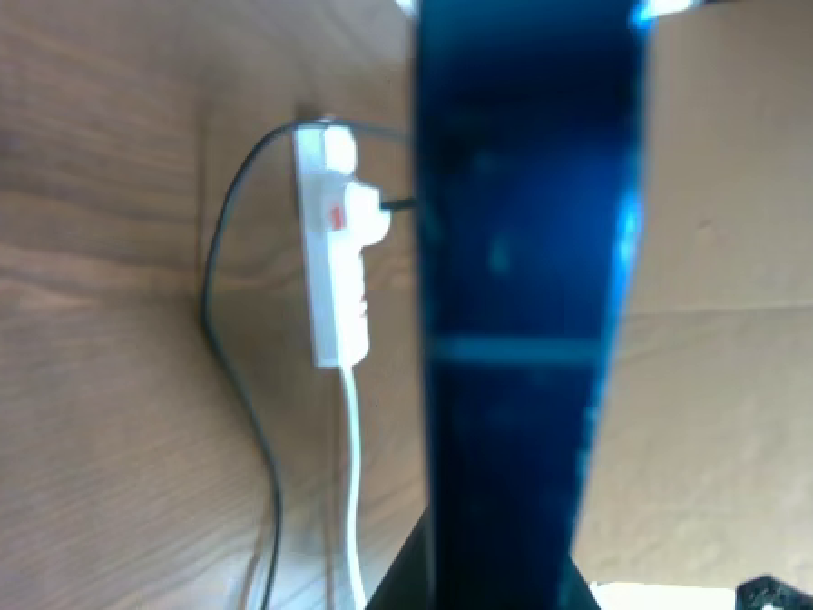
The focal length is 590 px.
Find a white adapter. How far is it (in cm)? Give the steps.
Position in the image: (345, 220)
Opposite edges: (336, 126), (359, 361)
Size in pixels = √((359 − 336)² + (361 − 126)²) = 236 px
Real size ≈ 20.0 cm
Distance from the camera = focal length × real size ÷ size in pixels = 590 × 20.0 ÷ 236 = 50.0 cm
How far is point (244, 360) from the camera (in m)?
0.410
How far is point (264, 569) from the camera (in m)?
0.422
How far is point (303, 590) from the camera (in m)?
0.469
